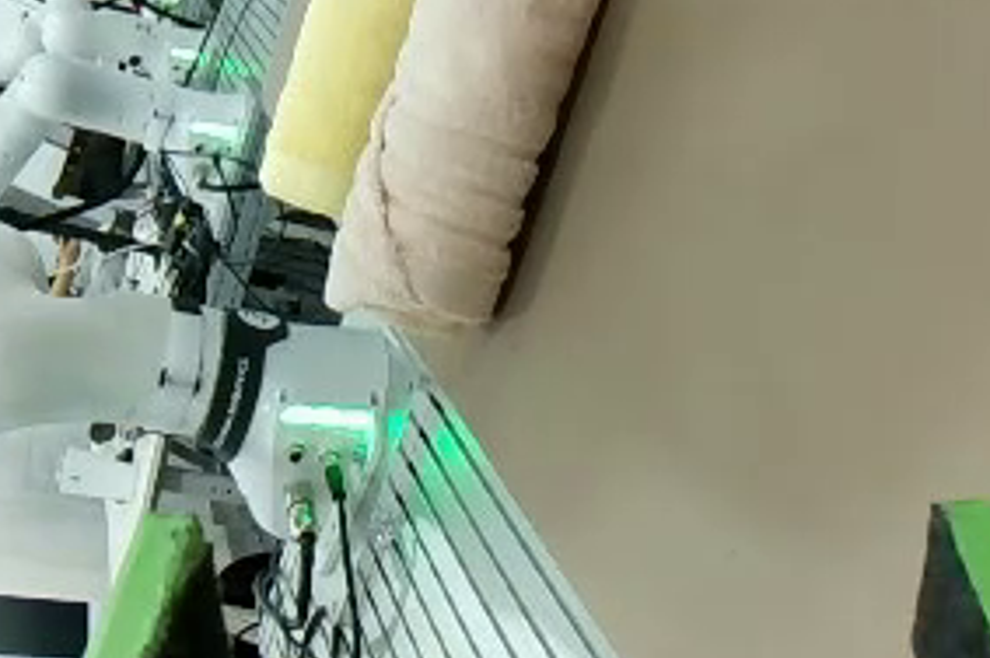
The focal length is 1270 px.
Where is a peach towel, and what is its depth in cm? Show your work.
Position in the image: (491, 64)
Opposite edges: (401, 52), (566, 102)
Apparent span = √((566 - 401)² + (102 - 52)²) = 172 px
Actual span ≈ 7.0 cm
Distance = focal length · actual span / apparent span = 1270 · 7.0 / 172 = 51.7 cm
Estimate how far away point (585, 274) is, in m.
0.471
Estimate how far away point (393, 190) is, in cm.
50.1
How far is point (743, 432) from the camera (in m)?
0.358
